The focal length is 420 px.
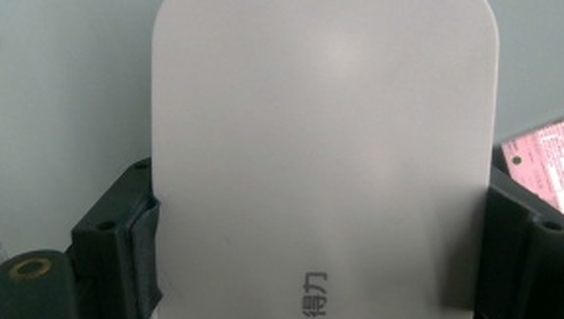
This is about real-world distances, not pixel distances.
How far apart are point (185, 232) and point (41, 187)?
4.5cm

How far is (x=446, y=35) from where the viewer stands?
0.256ft

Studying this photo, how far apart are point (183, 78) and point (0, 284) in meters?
0.044

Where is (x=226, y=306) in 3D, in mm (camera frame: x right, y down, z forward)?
(-11, 30, 85)

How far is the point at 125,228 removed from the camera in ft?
0.228

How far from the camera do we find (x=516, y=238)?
0.075 m

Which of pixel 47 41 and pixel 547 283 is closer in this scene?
pixel 547 283

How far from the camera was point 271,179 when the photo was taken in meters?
0.081

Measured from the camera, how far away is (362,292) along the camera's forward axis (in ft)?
0.277

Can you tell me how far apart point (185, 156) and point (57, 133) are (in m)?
0.040

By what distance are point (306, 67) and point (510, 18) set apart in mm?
59

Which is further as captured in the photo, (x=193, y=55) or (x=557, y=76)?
(x=557, y=76)

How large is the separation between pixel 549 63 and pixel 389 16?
54 mm

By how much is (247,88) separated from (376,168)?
2.9 cm

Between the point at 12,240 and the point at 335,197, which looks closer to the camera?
the point at 335,197

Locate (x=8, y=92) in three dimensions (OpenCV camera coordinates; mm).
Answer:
(-64, -16, 97)

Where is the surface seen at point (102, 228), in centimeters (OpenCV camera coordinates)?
(-3.0, 1.2, 7.0)

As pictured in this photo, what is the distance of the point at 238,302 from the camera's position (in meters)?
0.085

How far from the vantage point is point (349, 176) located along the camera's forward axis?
3.20 inches

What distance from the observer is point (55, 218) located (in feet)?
0.341

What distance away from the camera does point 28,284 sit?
61 mm
